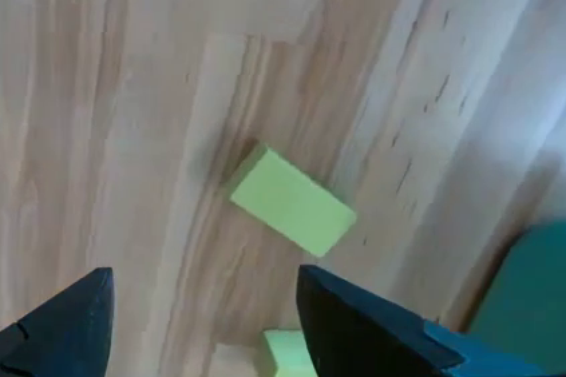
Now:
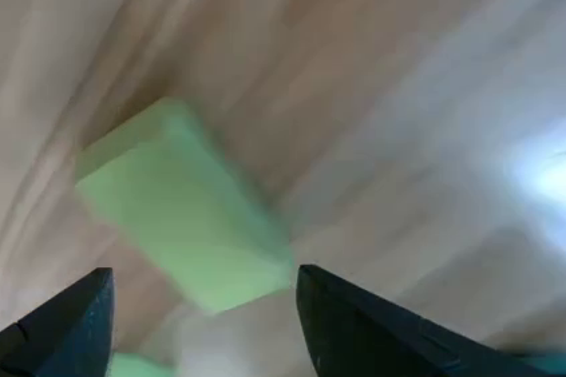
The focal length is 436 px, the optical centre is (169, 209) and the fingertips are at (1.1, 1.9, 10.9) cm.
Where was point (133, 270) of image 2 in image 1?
[267, 243]
